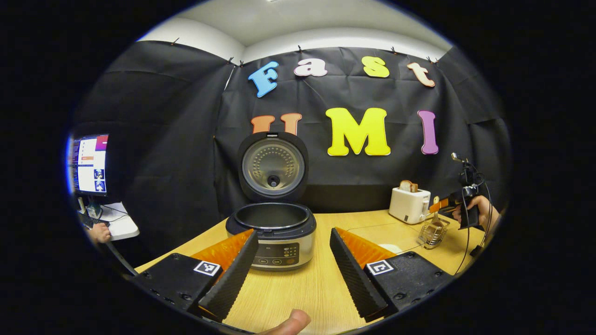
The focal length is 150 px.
Query: What's the distance between the point at <184, 140> and the point at <323, 103>?
A: 81.8 cm
B: 42.1 cm
Result: A
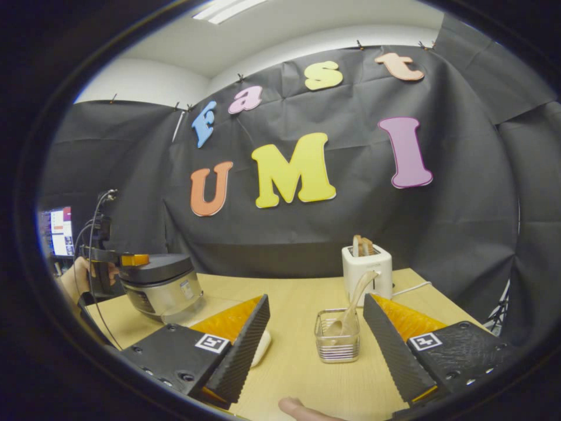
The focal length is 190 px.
Query: What's the distance between the point at <260, 123> and the point at <227, 170>?
A: 17.5 cm
B: 9.6 cm
C: 5.3 cm
D: 31.8 cm
Result: D
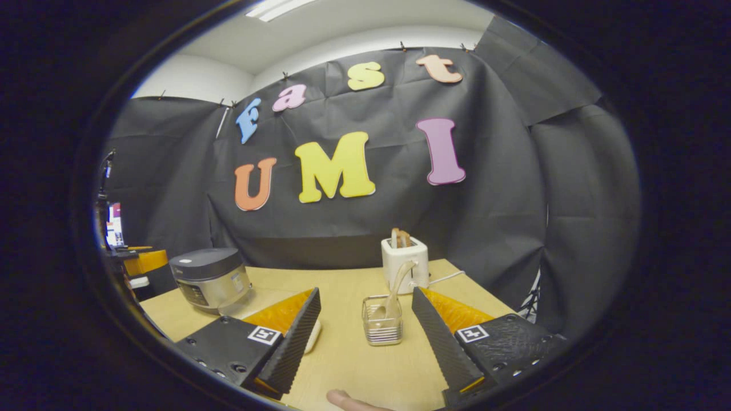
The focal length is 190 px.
Query: What's the distance between the point at <464, 210> and the point at <332, 259>?
A: 119.1 cm
B: 31.3 cm
C: 61.0 cm
Result: C
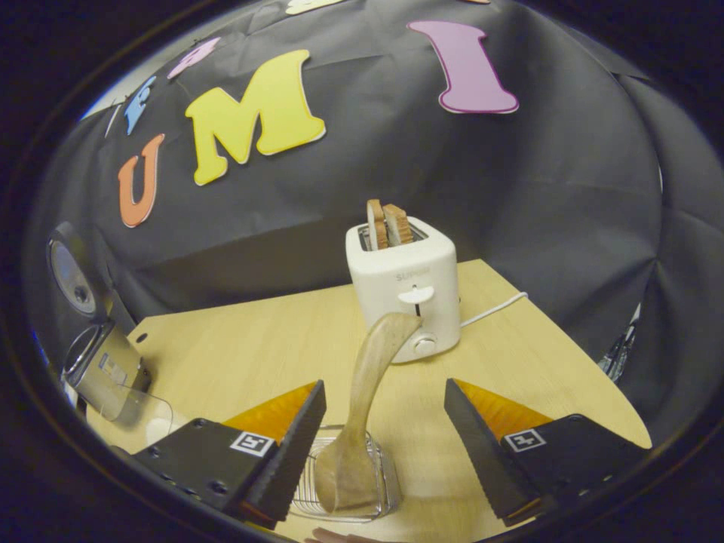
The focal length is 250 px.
Query: What's the distance between the point at <308, 123> and the point at <390, 461>?
A: 57.9 cm
B: 8.8 cm
C: 30.9 cm
D: 16.5 cm
Result: A
